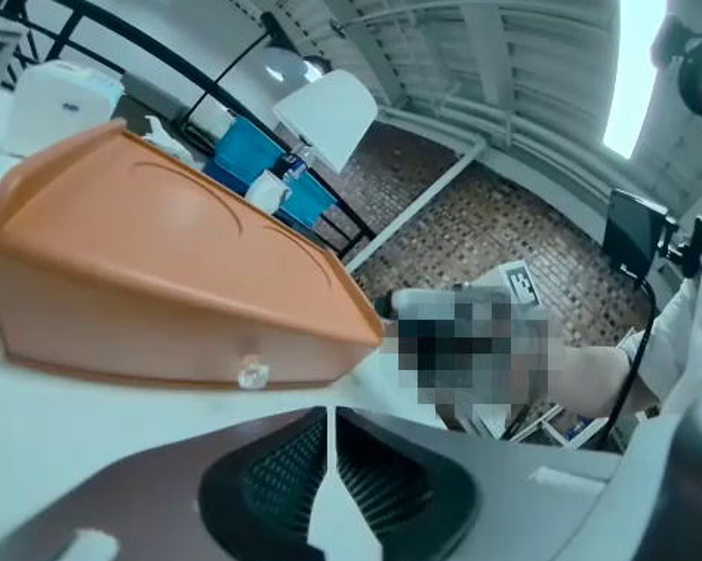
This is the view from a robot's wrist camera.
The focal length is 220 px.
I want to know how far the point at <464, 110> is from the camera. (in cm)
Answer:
229 centimetres
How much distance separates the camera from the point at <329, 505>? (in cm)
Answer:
10 centimetres
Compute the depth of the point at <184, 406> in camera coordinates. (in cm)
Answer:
9 centimetres
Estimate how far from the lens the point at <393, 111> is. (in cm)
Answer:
317 centimetres
